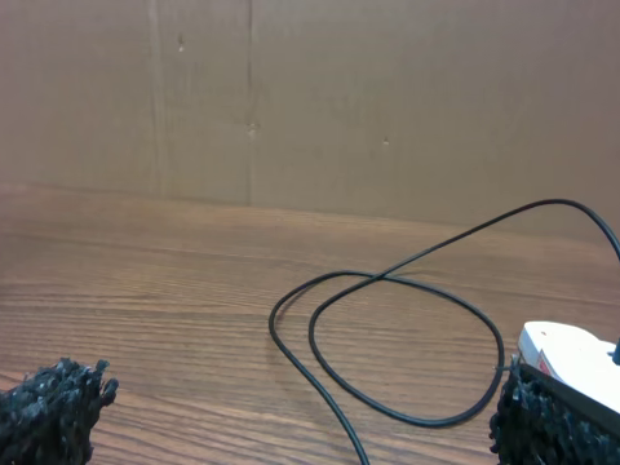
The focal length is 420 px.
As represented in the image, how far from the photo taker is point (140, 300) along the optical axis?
41.6cm

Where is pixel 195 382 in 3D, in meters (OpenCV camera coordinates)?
(-0.089, 0.118, 0.326)

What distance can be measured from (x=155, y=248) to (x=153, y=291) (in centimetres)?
9.4

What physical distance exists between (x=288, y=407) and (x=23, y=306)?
281 mm

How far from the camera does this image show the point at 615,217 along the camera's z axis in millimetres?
578

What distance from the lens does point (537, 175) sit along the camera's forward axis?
0.568 metres

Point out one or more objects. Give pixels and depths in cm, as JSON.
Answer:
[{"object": "brown wall", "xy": [345, 91], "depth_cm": 55.7}, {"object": "charger", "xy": [384, 274], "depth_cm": 47.4}, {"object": "white socket", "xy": [590, 362], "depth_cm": 28.6}, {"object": "wooden table", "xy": [153, 297], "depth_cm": 42.1}]

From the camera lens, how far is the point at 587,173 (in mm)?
559

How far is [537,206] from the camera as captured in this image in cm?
58.0

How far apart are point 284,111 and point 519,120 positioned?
0.309 meters

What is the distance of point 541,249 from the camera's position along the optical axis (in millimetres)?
553

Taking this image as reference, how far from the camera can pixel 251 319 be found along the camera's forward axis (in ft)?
1.301

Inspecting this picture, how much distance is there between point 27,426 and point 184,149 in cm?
58.7

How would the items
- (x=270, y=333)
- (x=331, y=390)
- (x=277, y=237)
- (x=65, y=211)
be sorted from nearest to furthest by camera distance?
(x=331, y=390)
(x=270, y=333)
(x=277, y=237)
(x=65, y=211)

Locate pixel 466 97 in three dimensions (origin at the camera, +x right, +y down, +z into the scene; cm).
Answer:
(20.2, -17.4, 54.1)

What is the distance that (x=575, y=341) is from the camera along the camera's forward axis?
0.316 m

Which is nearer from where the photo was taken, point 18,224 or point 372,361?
point 372,361
